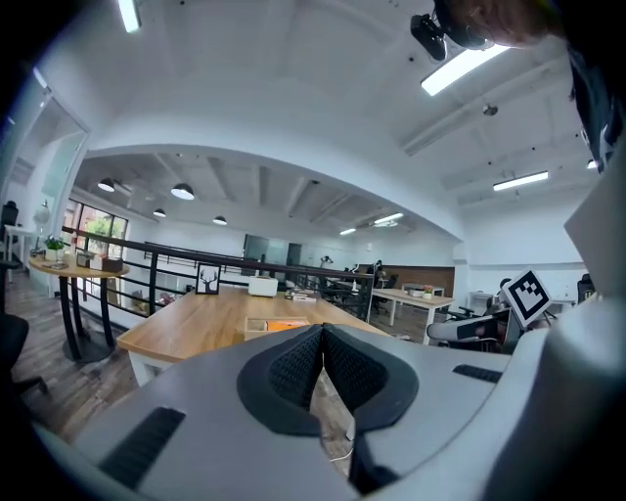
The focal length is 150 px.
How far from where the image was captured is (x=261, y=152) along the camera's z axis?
1444 mm

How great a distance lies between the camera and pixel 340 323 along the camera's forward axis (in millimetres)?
731

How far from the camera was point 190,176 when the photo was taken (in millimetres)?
3914

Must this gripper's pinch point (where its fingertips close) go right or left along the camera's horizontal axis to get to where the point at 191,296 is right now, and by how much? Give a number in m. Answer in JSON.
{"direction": "left", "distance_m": 0.758}

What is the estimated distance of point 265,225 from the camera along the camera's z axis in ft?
20.712

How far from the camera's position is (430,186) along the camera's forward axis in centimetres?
269.8

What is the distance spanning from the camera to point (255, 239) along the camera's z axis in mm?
6337

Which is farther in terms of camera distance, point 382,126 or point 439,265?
point 439,265

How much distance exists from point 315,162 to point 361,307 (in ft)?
6.557

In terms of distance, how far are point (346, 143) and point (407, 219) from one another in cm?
393.2

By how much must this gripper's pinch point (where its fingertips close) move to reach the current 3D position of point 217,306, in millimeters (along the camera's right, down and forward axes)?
(-534, 242, 557)

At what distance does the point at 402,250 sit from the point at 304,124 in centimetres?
523.4

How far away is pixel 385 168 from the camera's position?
7.114ft

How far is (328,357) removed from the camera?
94mm

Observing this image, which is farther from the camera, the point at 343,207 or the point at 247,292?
the point at 343,207

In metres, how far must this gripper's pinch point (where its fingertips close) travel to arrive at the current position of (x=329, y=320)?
0.728

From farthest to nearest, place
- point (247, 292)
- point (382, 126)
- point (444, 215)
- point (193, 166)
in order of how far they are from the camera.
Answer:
1. point (193, 166)
2. point (444, 215)
3. point (382, 126)
4. point (247, 292)

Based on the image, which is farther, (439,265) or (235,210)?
(235,210)

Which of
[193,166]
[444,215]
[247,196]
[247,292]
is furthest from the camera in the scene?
[247,196]

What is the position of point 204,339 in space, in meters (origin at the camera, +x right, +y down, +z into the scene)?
(-0.367, 0.288, 0.371)

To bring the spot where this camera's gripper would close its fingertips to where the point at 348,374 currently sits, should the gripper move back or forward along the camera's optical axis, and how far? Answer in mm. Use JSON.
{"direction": "back", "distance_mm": 38}

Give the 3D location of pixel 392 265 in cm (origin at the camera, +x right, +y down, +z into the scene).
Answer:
(294.1, 59.2, 544.6)

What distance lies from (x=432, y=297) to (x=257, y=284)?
230.9cm

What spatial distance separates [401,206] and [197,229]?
7.311 m

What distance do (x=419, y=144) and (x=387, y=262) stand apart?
4.402 meters

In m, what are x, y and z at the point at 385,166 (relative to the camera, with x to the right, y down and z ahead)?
(1.144, -1.411, 2.172)

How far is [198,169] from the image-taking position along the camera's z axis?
11.961 feet
